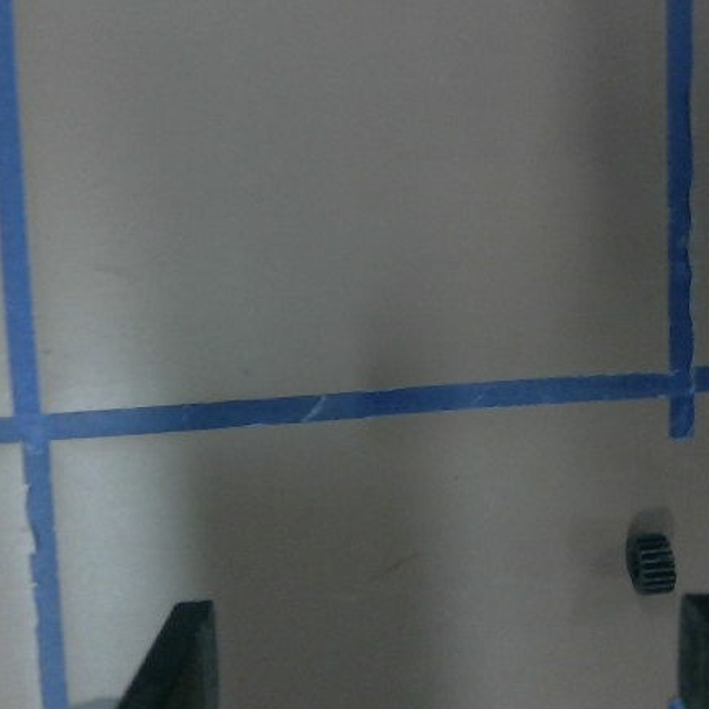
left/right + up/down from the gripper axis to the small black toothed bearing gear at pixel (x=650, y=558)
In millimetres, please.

right: 89 millimetres / down: 41 millimetres

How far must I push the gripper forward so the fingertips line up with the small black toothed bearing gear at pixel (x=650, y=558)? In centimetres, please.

12.8 centimetres

